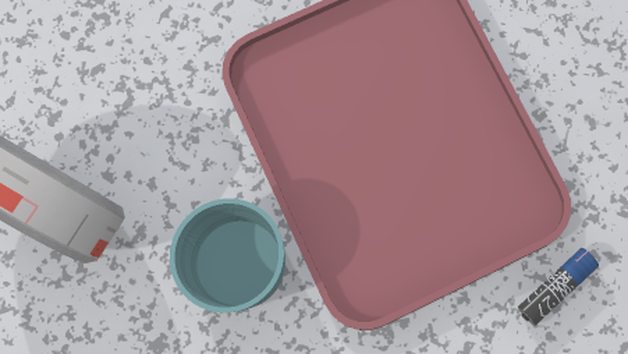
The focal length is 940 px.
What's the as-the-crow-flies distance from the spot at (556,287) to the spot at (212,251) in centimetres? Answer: Approximately 19.4 centimeters.
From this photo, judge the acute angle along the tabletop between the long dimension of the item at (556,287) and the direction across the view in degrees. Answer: Approximately 41 deg.
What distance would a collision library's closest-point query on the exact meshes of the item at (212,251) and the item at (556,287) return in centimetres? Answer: Approximately 13.1 centimeters.
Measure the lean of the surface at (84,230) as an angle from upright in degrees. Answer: Approximately 28 deg.
